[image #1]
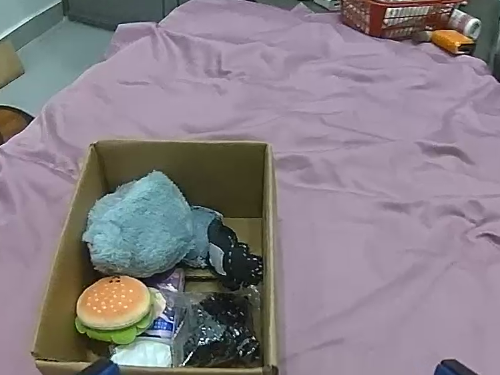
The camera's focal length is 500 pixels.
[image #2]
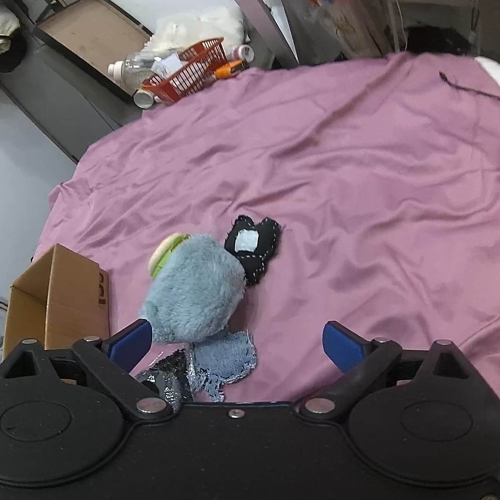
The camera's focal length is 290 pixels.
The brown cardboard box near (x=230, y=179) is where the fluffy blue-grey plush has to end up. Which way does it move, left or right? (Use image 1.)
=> Right.
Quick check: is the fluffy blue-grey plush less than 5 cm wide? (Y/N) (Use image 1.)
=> N.
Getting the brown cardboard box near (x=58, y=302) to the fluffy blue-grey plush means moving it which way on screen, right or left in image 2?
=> Right.
